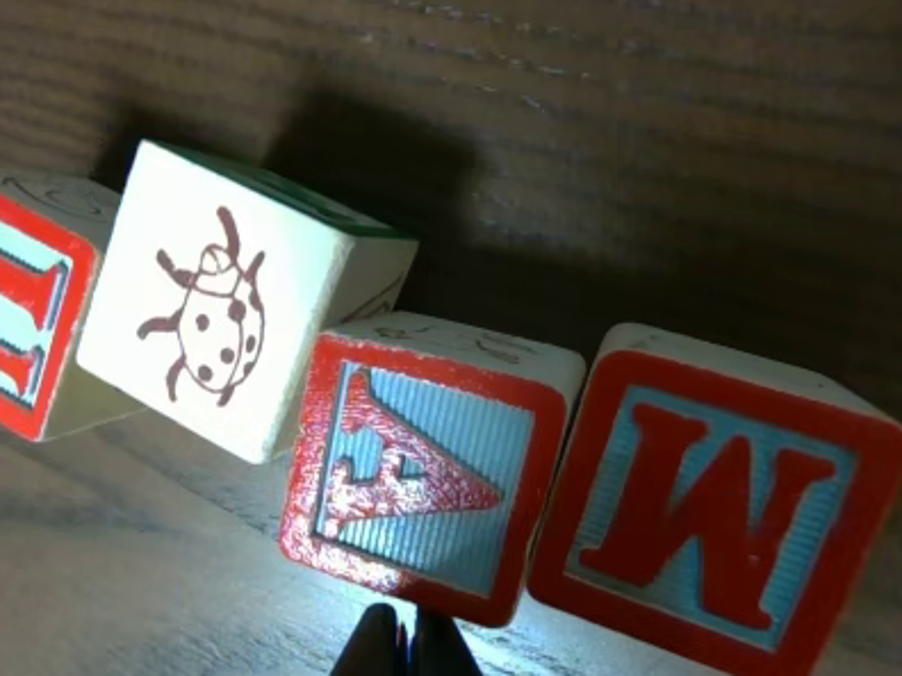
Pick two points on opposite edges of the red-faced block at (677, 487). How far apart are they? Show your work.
True span: about 2.9 cm
Opposite edges: (571, 447), (865, 558)
Span in pixels = sqrt((865 - 571)^2 + (558 - 447)^2) = 314 px
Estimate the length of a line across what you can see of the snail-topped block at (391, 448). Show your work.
True span: about 2.8 cm
Opposite edges: (301, 422), (546, 493)
Span in pixels = sqrt((546 - 301)^2 + (493 - 422)^2) = 255 px
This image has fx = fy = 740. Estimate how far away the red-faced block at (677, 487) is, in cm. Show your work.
Depth = focal length * true span / span in pixels = 740 * 2.9 / 314 = 6.8 cm
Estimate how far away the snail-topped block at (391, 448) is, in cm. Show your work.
Depth = focal length * true span / span in pixels = 740 * 2.8 / 255 = 8.1 cm
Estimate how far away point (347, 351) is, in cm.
8.2
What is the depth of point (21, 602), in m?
0.147
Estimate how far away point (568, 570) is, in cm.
7.9
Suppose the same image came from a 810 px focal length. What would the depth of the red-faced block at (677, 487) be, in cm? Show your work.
Depth = focal length * true span / span in pixels = 810 * 2.9 / 314 = 7.5 cm
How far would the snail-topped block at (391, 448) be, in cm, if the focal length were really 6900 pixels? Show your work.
Depth = focal length * true span / span in pixels = 6900 * 2.8 / 255 = 75.8 cm
